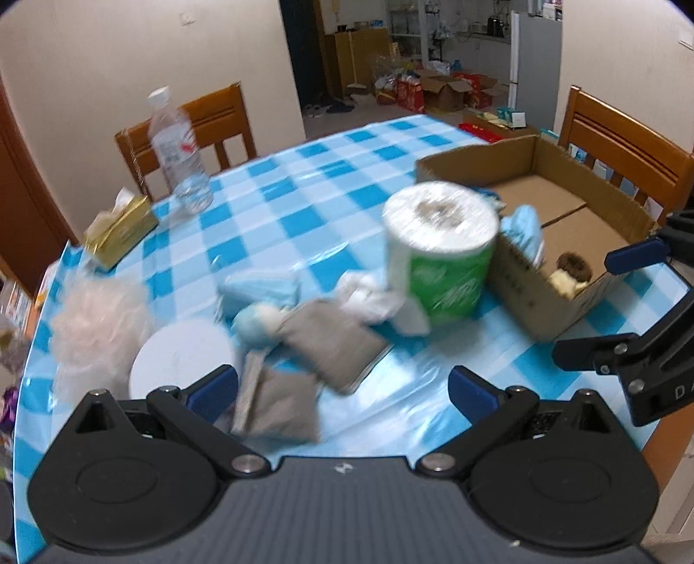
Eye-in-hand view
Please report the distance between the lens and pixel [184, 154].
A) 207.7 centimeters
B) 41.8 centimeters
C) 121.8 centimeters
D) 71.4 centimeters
B)
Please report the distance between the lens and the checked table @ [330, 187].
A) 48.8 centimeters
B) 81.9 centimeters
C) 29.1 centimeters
A)
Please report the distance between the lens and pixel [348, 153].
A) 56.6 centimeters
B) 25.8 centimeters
A)
